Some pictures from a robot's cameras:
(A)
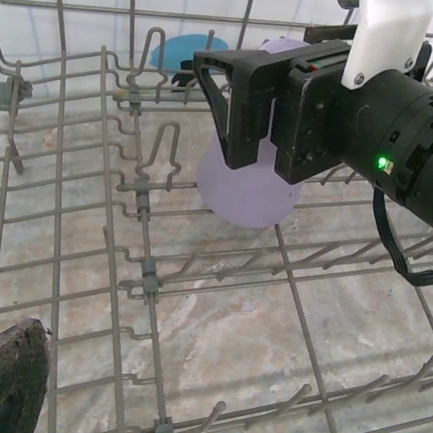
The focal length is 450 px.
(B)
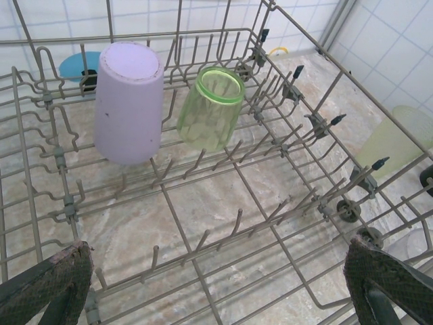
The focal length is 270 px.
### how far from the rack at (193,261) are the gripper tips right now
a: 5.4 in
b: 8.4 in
b

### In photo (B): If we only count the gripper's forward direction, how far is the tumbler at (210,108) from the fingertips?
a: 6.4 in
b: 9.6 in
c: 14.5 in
b

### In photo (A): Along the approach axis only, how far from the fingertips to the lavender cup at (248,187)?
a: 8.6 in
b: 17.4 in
a

